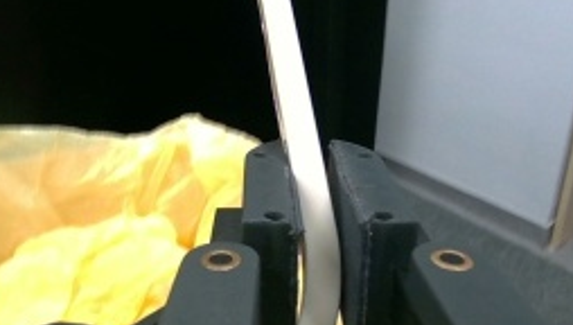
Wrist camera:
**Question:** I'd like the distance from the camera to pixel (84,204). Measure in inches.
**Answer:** 9.6 in

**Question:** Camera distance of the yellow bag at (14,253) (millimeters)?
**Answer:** 220 mm

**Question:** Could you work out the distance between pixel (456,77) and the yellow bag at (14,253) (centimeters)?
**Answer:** 164.2 cm

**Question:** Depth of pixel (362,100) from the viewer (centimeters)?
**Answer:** 169.1 cm

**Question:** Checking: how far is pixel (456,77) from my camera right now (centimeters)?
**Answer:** 166.9 cm

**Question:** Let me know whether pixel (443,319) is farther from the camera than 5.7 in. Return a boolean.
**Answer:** false

